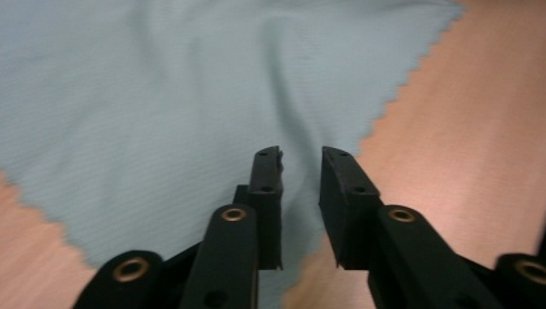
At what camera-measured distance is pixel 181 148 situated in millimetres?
135

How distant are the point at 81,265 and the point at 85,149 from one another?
2.08 inches

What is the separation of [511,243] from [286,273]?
0.098 meters

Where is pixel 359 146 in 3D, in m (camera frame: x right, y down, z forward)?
(0.042, -0.004, 0.138)

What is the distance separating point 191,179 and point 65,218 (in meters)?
0.055

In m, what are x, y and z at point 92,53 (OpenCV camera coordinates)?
(-0.102, -0.057, 0.159)

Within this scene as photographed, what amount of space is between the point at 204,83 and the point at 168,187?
59 millimetres

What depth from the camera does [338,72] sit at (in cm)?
15.7

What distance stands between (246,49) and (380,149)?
92 mm

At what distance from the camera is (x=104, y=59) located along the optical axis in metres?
0.157

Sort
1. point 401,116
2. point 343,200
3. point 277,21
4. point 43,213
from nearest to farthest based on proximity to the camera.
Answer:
point 343,200, point 43,213, point 401,116, point 277,21

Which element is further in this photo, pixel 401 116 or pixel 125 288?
pixel 401 116

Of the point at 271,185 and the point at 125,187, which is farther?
the point at 125,187

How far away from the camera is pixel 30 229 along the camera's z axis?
0.388 feet

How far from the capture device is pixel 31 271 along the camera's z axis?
111 millimetres

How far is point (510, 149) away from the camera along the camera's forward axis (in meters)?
0.139

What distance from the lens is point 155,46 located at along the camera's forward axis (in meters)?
0.162

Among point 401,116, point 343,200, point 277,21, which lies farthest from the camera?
point 277,21

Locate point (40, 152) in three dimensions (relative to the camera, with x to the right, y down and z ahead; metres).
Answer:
(-0.110, -0.001, 0.133)

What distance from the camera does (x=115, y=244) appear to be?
116 millimetres

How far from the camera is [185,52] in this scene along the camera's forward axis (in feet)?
0.525

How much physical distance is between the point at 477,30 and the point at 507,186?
4.05 inches

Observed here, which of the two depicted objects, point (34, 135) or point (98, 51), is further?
point (98, 51)
